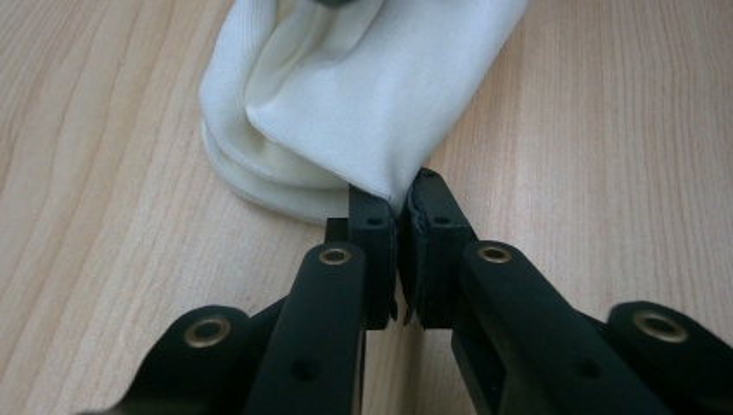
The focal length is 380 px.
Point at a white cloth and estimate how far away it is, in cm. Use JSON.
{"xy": [339, 87], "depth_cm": 8.8}
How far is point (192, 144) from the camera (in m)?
0.130
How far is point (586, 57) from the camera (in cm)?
13.4
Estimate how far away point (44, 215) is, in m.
0.123
